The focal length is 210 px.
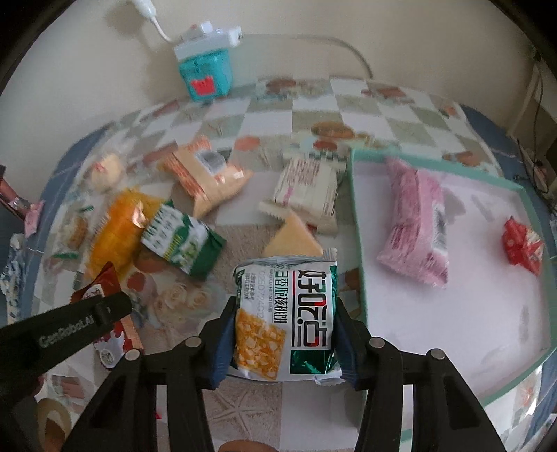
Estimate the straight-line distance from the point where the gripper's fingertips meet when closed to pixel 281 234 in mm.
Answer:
46

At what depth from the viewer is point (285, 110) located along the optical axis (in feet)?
0.847

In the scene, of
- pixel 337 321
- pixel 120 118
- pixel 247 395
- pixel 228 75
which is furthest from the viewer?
pixel 120 118

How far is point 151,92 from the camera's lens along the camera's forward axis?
322mm

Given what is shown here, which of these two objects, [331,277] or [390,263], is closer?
[331,277]

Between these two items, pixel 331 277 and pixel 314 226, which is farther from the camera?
pixel 314 226

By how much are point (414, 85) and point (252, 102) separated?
0.350 m

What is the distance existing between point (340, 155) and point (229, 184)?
0.121 meters

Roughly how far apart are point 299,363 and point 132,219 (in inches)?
7.21

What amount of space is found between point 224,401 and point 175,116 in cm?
40.7

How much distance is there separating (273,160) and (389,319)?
0.185 m

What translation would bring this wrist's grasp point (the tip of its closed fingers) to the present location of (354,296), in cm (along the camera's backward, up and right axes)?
(-2.1, -0.2, 5.3)

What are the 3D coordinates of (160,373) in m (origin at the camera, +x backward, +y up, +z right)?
(-0.060, -0.048, -0.046)

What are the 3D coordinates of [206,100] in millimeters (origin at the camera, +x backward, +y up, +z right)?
(-305, 262, -137)

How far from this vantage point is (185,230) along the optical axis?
156 millimetres

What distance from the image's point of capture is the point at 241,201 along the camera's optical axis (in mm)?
194

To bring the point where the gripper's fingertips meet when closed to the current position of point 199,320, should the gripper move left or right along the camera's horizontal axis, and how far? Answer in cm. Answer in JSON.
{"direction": "left", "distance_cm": 6.6}

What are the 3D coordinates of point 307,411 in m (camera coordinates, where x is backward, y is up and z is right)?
(-0.117, -0.118, 0.018)

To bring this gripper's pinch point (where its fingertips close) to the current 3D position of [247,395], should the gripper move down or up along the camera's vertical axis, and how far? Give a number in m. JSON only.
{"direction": "down", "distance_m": 0.072}

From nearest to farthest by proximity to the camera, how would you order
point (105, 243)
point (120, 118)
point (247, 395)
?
1. point (247, 395)
2. point (105, 243)
3. point (120, 118)

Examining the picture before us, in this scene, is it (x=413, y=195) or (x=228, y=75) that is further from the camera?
(x=228, y=75)

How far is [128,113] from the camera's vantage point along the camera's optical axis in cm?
34.7

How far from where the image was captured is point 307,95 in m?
0.276

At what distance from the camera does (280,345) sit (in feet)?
0.300

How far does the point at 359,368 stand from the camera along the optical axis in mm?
65

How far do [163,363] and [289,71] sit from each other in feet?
1.516

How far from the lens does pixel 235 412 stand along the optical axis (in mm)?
119
